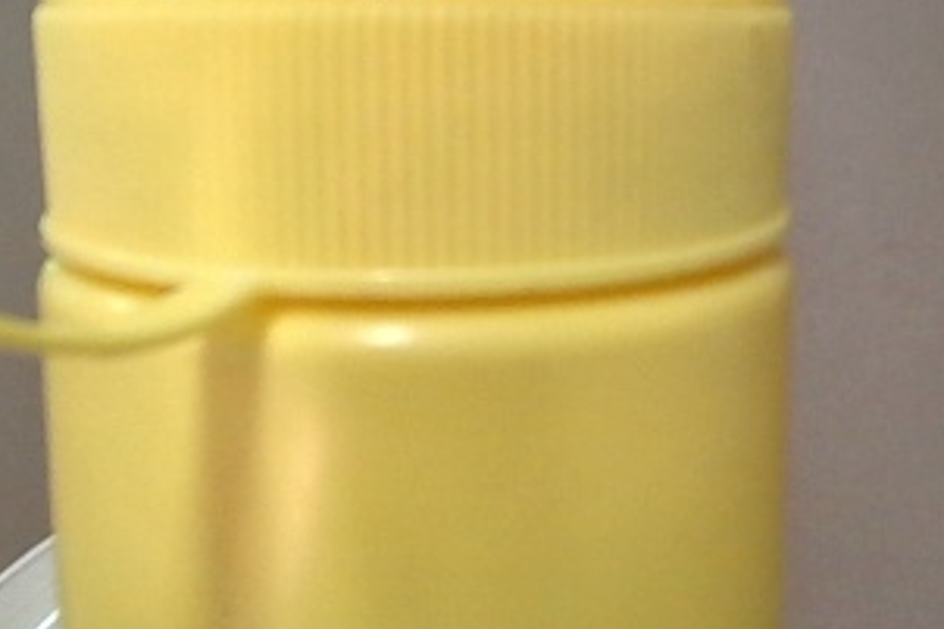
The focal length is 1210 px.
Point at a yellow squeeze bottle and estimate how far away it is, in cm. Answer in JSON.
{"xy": [423, 536], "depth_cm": 7.6}
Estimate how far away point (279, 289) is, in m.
0.074
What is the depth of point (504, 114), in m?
0.073
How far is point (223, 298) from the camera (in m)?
0.074
